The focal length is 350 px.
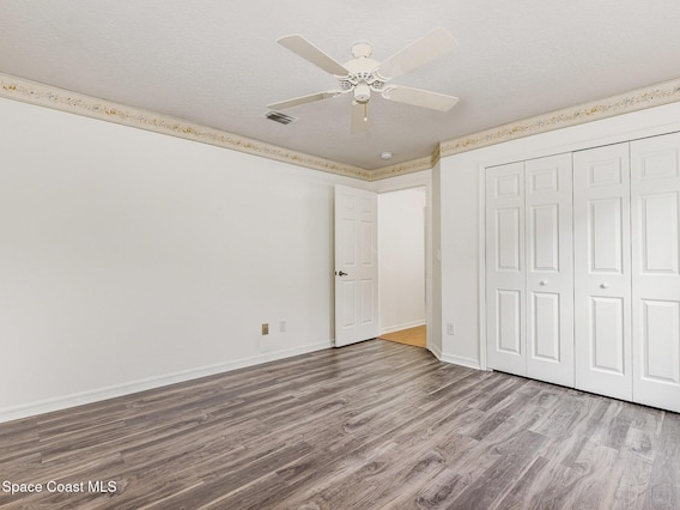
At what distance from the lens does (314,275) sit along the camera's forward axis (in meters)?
4.44

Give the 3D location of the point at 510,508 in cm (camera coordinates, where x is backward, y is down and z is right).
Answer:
(-165, 118, 79)

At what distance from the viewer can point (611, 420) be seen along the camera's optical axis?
2.51 meters

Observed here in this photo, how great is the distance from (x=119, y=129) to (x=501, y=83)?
122 inches

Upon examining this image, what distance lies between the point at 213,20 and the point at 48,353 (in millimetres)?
2607

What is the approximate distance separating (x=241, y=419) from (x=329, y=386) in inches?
35.3

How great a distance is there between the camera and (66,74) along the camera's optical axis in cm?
247

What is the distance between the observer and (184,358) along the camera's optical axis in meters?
3.32

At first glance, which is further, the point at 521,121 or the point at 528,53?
the point at 521,121

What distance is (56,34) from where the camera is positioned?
79.8 inches

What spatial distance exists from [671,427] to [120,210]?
440cm

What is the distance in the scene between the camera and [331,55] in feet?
7.29

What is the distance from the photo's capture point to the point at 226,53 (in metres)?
2.19

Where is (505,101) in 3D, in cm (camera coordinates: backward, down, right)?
(-292, -127, 136)

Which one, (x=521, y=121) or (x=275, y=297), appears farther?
(x=275, y=297)

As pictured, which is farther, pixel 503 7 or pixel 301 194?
pixel 301 194

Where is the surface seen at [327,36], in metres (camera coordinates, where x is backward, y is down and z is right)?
(-2.03, -1.26, -0.07)

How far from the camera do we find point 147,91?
2.71 m

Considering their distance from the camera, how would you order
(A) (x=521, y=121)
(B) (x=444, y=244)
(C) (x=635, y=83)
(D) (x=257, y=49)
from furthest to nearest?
1. (B) (x=444, y=244)
2. (A) (x=521, y=121)
3. (C) (x=635, y=83)
4. (D) (x=257, y=49)

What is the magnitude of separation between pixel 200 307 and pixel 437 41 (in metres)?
2.97

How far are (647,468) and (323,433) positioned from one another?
1826 mm

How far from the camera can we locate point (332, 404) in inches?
110

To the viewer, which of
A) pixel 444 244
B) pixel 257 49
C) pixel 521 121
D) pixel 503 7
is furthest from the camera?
pixel 444 244
